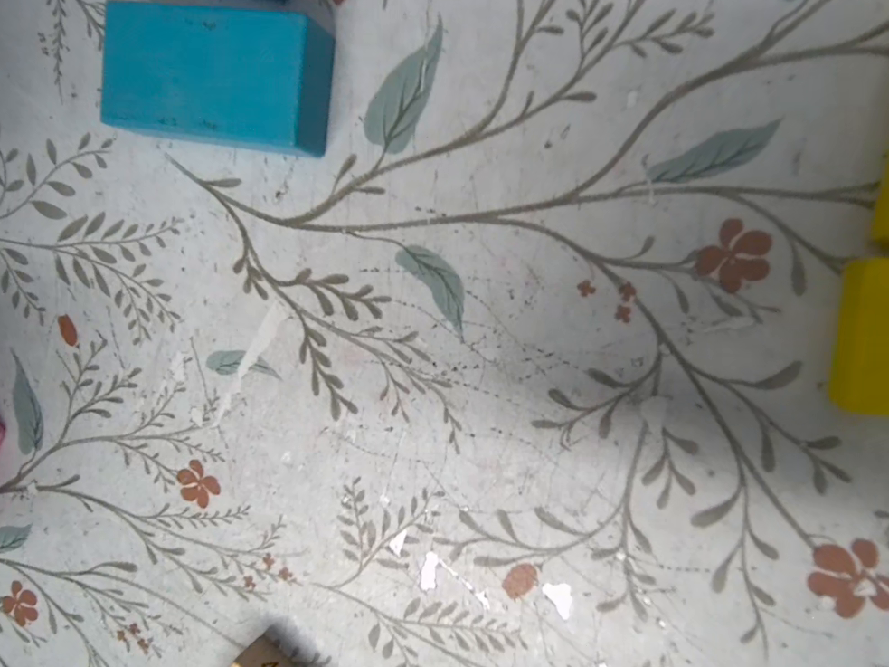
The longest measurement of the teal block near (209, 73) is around 2.4 inches.
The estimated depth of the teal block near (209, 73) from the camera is 6.1 inches.
